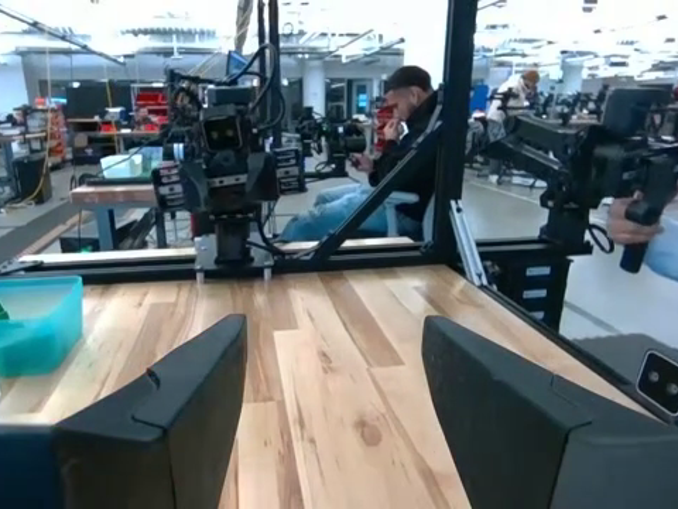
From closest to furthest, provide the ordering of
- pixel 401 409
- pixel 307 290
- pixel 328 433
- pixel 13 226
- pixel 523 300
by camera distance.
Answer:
pixel 328 433
pixel 401 409
pixel 307 290
pixel 523 300
pixel 13 226

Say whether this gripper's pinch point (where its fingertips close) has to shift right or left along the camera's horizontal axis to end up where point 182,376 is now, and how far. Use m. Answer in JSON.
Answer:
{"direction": "left", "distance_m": 0.026}

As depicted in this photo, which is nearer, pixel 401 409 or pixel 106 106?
pixel 401 409

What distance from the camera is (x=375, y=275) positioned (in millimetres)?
756

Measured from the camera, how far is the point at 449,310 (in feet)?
2.055

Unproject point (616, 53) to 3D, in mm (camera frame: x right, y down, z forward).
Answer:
(2392, -1743, 4153)

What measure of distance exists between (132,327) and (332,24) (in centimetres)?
393.9

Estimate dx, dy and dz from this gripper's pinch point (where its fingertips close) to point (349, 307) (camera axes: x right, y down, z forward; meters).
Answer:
(0.012, 0.053, 0.519)

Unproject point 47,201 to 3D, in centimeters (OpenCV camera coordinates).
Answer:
(-283.7, -51.6, 420.7)

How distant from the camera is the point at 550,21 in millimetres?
4080

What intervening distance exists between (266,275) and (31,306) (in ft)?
1.085

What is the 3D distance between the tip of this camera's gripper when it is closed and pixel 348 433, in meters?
0.305

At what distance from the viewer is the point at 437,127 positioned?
2.483ft

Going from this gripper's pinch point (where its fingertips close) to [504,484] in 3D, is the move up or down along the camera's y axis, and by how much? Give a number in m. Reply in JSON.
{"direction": "down", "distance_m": 0.018}

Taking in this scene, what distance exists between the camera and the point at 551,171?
2.726 feet

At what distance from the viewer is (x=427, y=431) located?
1.283ft

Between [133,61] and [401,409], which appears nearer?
[401,409]

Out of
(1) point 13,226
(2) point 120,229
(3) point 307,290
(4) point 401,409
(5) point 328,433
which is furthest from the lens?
(1) point 13,226

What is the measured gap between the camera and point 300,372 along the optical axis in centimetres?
47.0

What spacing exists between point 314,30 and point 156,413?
431.4cm

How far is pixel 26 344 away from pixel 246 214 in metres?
0.361

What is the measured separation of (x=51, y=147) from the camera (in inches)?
155.67

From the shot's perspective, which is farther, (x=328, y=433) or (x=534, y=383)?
(x=328, y=433)

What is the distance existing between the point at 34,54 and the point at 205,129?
4487mm

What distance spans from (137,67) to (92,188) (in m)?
3.144

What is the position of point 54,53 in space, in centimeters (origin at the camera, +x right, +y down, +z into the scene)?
(-250.6, -177.4, 381.2)

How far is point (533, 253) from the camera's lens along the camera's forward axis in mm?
859
